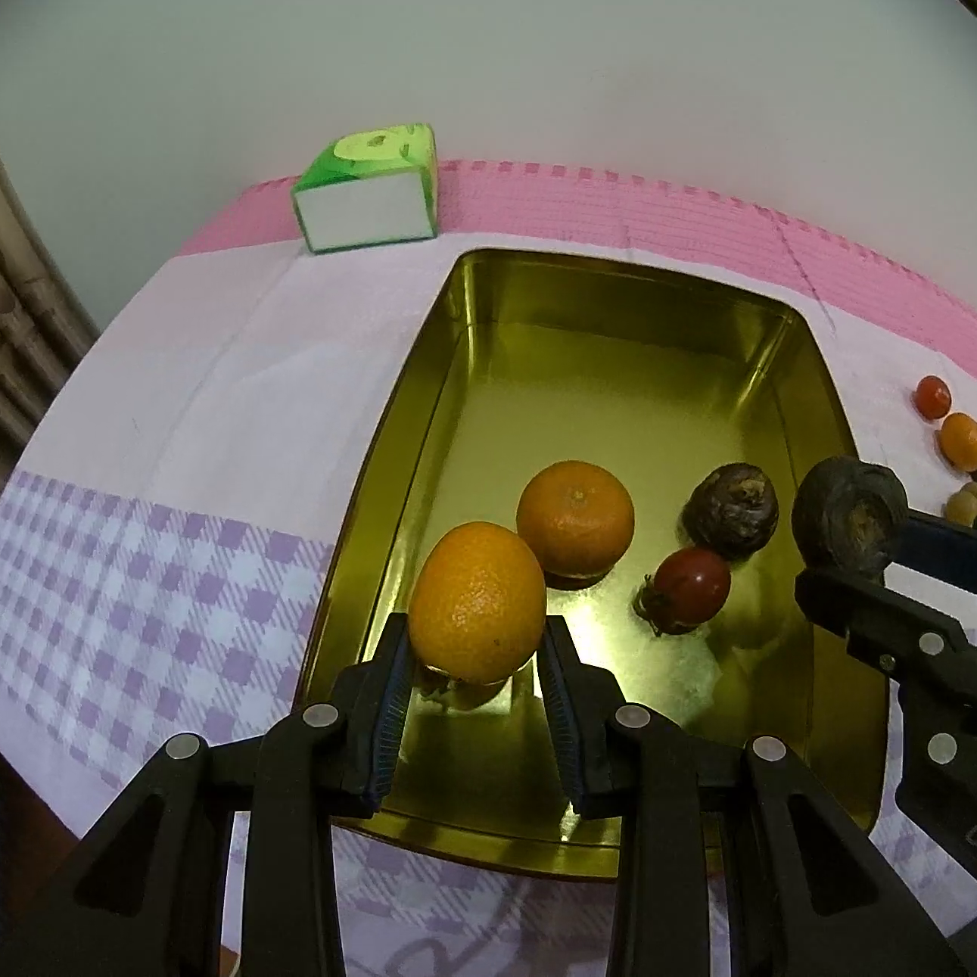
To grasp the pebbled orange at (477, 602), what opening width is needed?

3.1 centimetres

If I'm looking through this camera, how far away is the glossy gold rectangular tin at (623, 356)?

22.3 centimetres

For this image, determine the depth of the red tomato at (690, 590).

14.1 centimetres

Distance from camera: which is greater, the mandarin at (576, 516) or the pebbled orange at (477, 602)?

the mandarin

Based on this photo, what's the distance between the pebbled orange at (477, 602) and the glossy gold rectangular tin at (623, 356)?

17.5 centimetres

